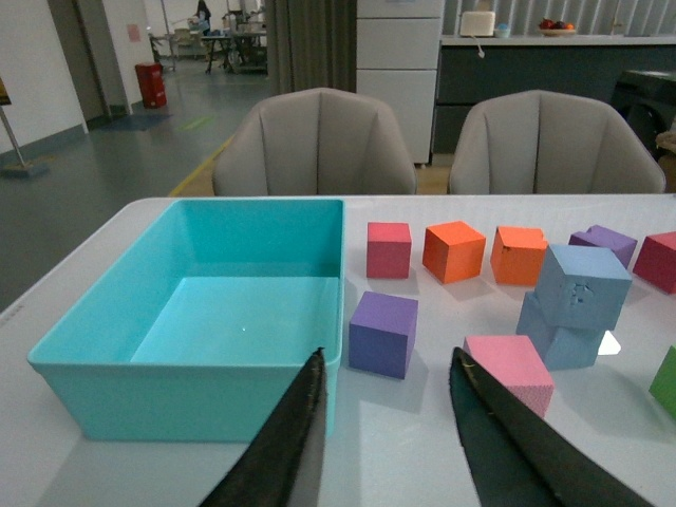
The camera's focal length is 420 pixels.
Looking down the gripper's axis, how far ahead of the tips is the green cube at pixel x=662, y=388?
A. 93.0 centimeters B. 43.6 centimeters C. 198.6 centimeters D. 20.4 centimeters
D
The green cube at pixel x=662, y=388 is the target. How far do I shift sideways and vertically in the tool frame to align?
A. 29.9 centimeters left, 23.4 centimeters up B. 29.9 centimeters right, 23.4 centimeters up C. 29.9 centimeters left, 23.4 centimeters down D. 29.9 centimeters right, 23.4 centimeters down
D
